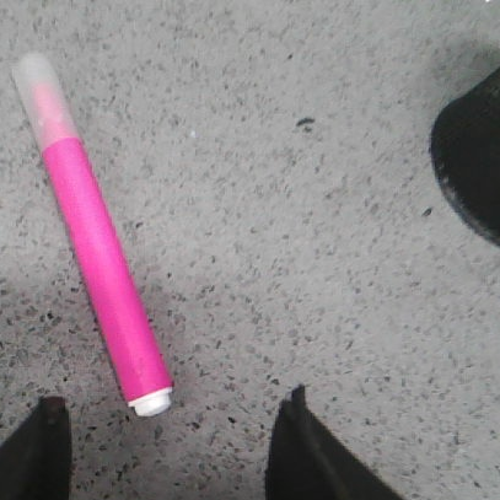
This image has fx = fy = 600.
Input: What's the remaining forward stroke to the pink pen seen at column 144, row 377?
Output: Approx. 2.8 inches.
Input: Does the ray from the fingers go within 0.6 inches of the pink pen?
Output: Nope.
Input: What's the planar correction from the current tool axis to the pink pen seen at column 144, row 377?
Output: Left 0.4 inches, down 1.1 inches.
